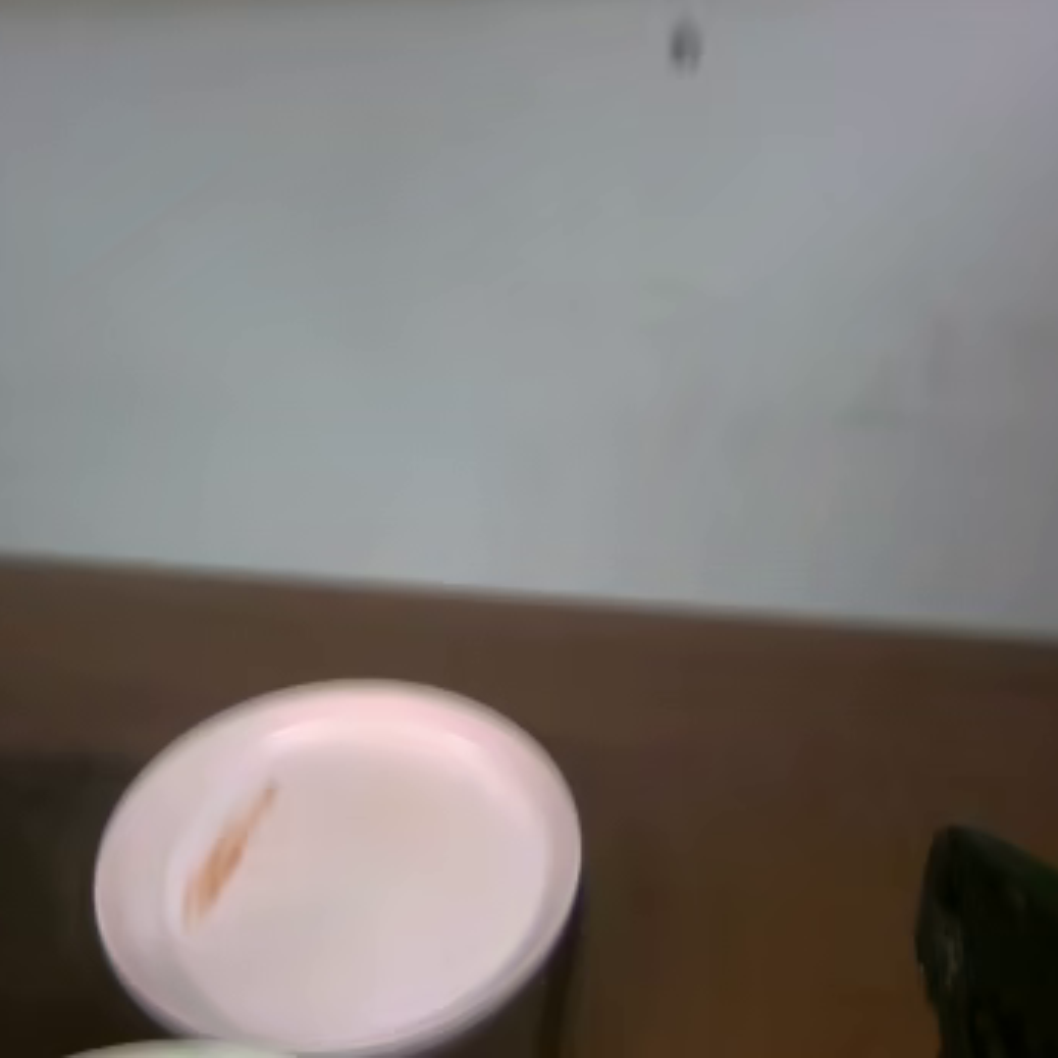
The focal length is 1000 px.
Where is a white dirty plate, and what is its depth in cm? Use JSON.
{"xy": [337, 857], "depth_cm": 42.0}
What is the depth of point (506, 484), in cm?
64.4
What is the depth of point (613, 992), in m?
0.356
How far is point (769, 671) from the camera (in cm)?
56.8
